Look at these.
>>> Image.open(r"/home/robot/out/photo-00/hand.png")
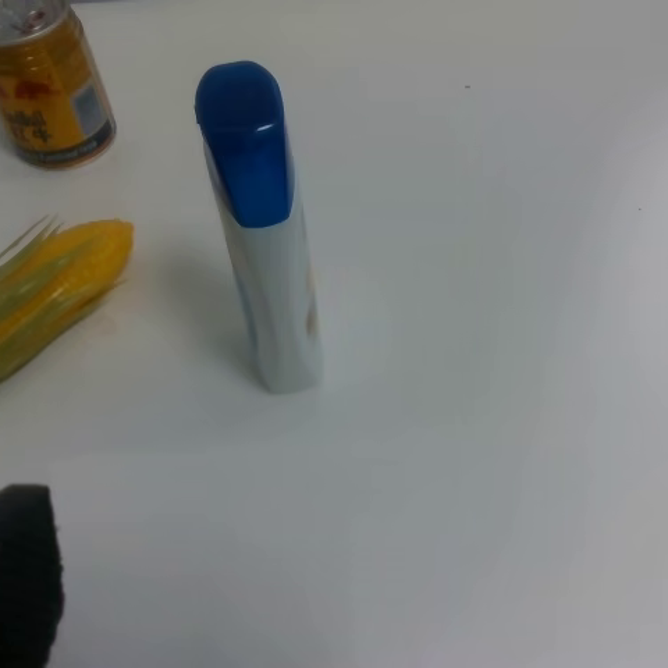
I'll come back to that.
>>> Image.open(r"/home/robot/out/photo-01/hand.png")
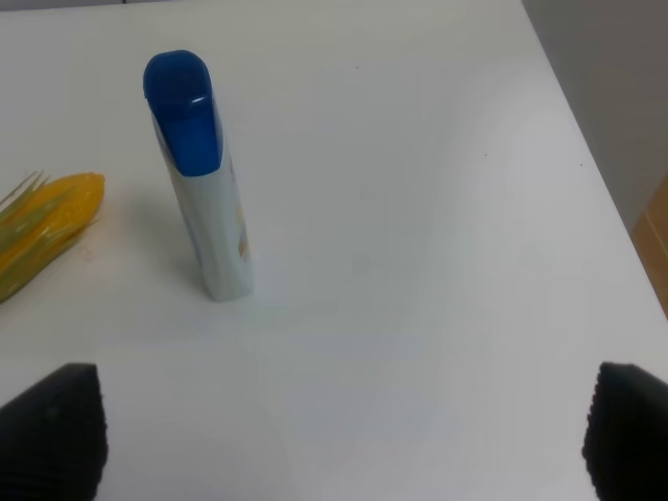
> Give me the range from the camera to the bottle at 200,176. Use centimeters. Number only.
32.2
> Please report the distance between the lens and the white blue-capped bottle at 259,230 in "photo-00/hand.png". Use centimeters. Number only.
32.7
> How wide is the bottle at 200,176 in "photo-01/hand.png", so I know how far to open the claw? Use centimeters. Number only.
3.2
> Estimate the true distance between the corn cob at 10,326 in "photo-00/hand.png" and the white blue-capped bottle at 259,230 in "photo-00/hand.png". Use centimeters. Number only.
16.8
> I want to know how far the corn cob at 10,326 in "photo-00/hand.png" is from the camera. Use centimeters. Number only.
42.1
